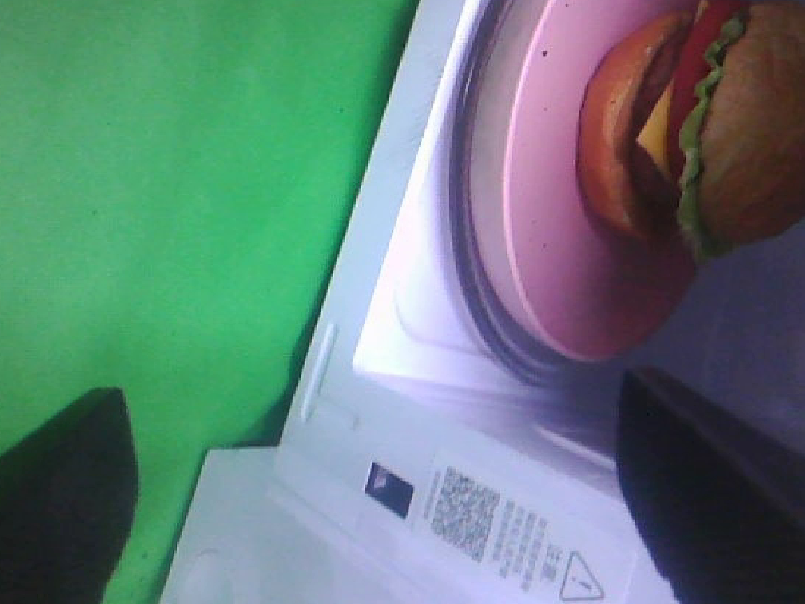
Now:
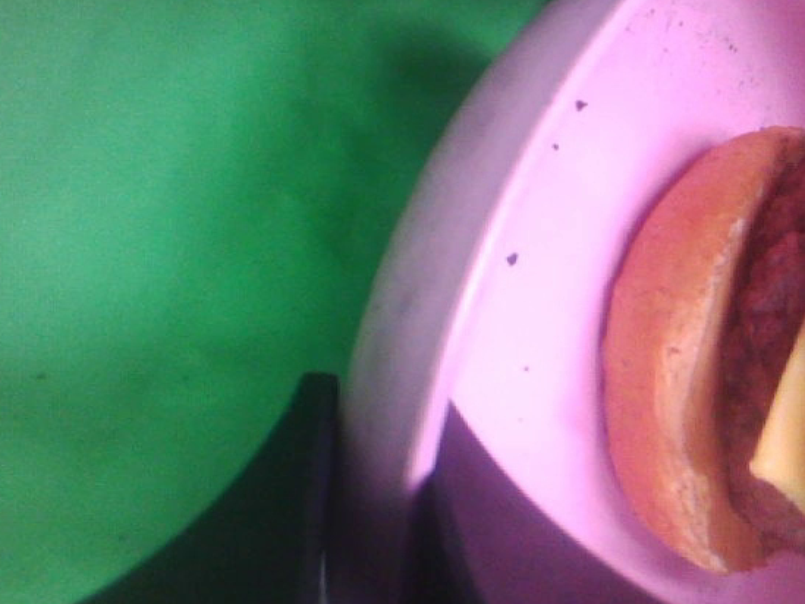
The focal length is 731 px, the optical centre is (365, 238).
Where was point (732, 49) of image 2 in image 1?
out of view
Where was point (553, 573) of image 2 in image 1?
on the gripper
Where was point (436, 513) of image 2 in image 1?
on the gripper
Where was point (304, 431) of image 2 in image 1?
on the gripper
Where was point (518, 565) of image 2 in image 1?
on the gripper
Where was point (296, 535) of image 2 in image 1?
on the gripper
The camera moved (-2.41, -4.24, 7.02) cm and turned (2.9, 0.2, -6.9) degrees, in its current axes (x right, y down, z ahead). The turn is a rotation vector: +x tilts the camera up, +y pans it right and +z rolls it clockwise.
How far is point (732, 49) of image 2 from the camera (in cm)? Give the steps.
Match in image 1: out of view, so can't triangulate
Depth ≈ 16.4 cm
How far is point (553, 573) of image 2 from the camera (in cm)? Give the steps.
Match in image 1: it moves with the camera, so can't triangulate
Depth ≈ 6.6 cm
